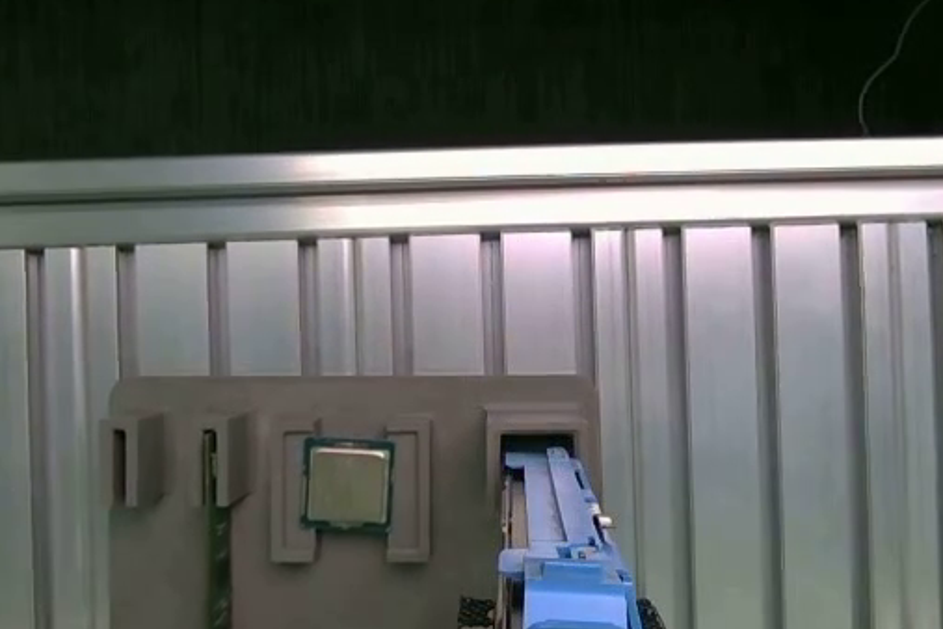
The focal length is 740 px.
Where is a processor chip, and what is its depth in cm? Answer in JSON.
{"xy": [348, 486], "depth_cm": 29.7}
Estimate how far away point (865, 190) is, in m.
0.325
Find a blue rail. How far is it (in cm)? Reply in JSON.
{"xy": [564, 592], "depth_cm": 13.4}
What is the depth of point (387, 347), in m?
0.318
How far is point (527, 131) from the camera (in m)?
1.131
